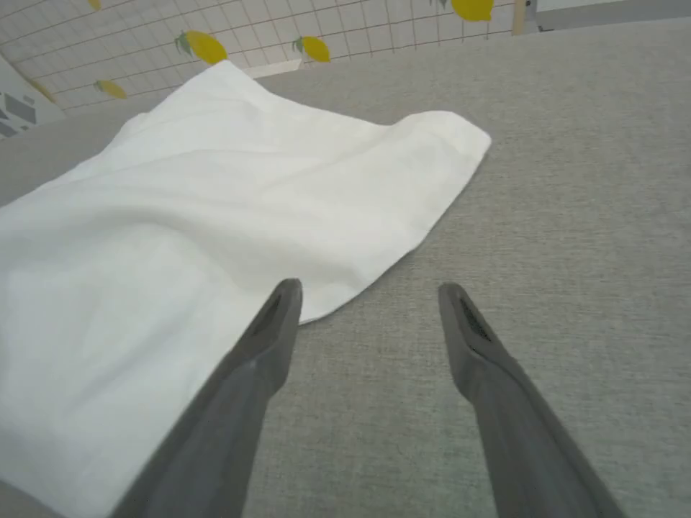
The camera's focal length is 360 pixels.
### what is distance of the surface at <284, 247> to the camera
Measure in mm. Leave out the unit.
166

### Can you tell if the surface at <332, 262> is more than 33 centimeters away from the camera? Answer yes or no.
no

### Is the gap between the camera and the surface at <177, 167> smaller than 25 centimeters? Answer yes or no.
yes

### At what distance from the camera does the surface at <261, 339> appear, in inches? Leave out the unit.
3

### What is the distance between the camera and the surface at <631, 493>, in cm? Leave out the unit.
10

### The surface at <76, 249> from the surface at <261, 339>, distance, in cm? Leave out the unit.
15

